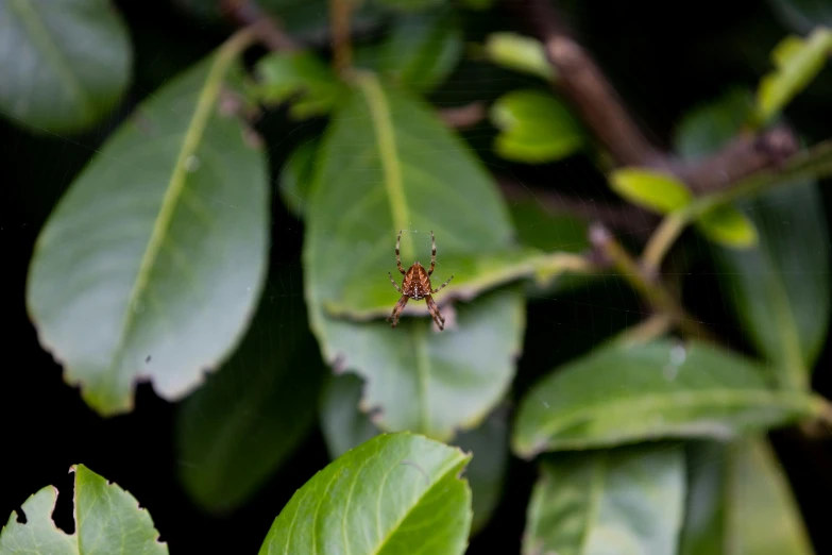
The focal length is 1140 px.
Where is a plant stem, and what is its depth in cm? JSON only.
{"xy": [646, 284], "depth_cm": 31.8}
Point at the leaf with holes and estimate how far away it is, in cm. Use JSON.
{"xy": [157, 246], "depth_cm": 28.8}
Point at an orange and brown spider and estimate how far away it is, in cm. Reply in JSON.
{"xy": [417, 285], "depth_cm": 34.5}
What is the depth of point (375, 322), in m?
0.284
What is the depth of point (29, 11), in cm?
30.2
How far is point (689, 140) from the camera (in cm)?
37.3
